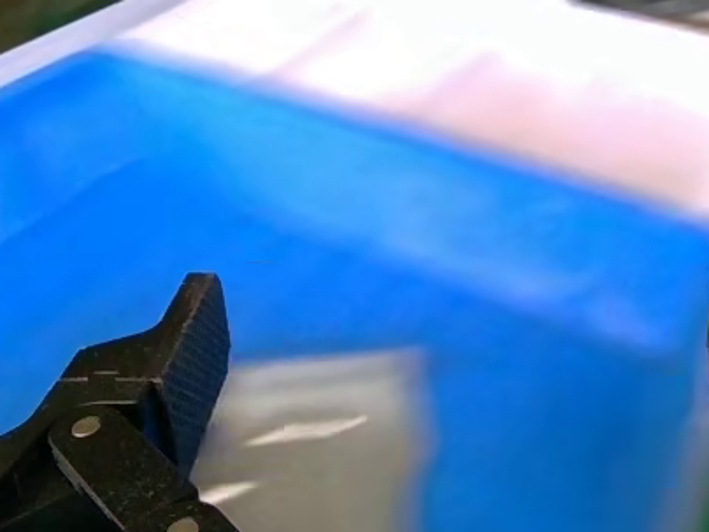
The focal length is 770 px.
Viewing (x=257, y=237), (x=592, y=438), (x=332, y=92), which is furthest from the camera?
(x=332, y=92)

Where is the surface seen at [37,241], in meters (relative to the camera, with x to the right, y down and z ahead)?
(-0.178, -0.014, 0.446)

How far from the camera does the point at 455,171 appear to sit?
0.364m

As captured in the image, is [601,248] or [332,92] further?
[332,92]

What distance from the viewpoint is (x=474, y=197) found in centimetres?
36.5

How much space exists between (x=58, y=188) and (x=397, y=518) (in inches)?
11.56

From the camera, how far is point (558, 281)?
358mm

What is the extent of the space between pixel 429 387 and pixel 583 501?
3.32 inches

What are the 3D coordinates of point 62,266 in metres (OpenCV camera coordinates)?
(-0.158, 0.000, 0.430)

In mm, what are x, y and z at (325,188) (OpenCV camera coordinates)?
(-15, -42, 420)

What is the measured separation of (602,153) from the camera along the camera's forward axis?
482 millimetres

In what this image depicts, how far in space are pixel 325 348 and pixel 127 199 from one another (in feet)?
0.578

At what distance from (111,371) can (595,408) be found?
246 mm

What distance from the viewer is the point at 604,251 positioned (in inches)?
13.14

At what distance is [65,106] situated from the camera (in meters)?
0.455

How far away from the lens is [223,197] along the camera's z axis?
46.7cm

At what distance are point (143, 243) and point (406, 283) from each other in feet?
0.501

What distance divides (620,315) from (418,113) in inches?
10.32

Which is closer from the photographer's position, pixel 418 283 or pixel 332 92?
pixel 418 283

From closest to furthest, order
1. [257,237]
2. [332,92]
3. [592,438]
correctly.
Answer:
[592,438] < [257,237] < [332,92]

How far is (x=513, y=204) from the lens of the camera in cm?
35.4

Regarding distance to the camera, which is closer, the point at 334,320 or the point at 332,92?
the point at 334,320

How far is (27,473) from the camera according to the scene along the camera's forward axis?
0.109 meters
